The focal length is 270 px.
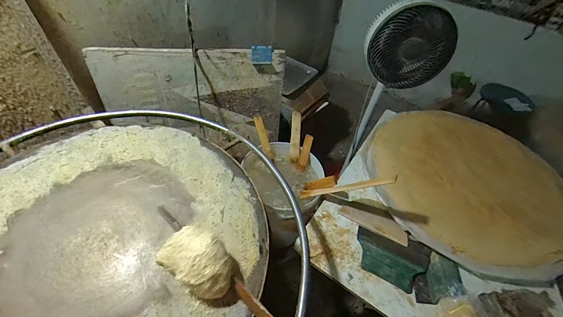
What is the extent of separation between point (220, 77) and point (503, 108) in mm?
2047

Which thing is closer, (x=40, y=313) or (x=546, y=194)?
(x=40, y=313)

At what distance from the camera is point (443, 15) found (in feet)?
3.075

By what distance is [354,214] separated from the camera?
836mm

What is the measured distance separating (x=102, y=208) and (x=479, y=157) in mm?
1169

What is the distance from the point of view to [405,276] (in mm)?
727

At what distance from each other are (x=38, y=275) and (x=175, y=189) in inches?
10.49

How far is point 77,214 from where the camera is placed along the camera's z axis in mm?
552

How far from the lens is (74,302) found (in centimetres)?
45.1

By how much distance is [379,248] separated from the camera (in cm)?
77.3

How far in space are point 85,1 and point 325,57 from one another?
2.120m

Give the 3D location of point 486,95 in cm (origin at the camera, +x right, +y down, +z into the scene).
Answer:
(153.7, -47.5, 204.0)

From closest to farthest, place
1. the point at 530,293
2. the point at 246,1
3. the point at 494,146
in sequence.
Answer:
the point at 530,293 → the point at 494,146 → the point at 246,1

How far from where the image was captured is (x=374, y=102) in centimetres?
128.0

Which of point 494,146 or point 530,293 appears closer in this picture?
point 530,293

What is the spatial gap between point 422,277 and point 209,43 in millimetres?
1236

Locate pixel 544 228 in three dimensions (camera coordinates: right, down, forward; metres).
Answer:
(0.803, 0.215, 0.829)

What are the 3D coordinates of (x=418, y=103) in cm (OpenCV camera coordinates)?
(122.9, -49.4, 242.9)

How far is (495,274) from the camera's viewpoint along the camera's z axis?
725mm

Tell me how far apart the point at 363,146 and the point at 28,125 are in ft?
3.451

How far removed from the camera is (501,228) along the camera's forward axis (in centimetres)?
79.5

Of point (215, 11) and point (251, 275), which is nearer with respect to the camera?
point (251, 275)

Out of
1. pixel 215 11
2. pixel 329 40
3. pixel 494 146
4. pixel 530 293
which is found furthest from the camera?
pixel 329 40
